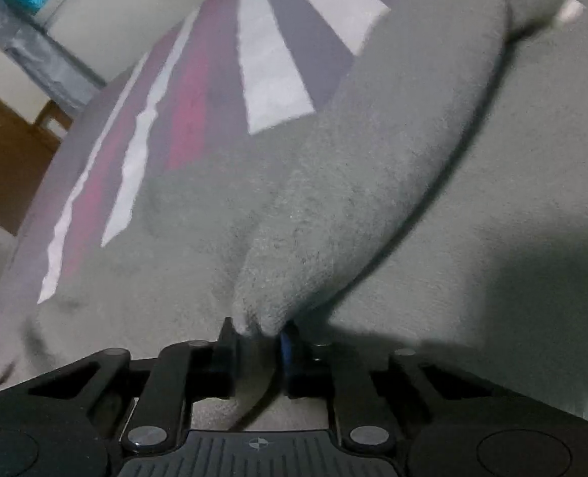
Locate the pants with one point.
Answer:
(360,170)

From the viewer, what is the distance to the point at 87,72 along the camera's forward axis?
1372 mm

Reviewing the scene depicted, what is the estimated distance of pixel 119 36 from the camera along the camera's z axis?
132.7cm

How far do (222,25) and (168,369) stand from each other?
61.6 cm

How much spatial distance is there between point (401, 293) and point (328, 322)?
1.20 inches

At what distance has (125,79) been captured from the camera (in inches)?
33.74

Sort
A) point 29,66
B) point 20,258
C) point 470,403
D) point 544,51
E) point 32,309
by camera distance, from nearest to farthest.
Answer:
point 470,403 < point 544,51 < point 32,309 < point 20,258 < point 29,66

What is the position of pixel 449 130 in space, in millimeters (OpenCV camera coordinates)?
(70, -47, 153)

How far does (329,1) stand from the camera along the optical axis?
35.7cm

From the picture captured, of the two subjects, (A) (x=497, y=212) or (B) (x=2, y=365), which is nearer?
(A) (x=497, y=212)

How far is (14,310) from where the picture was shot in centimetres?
46.6

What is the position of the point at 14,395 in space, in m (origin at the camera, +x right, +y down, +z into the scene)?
(-0.056, 0.033, 0.056)

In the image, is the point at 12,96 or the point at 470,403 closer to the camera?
the point at 470,403

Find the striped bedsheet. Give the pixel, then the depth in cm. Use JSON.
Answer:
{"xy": [274, 69], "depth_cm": 33.6}

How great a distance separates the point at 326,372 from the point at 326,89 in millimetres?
229

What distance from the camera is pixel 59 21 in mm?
1204

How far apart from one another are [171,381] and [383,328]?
83 mm

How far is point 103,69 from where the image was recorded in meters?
1.414

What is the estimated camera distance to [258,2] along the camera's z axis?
1.655ft
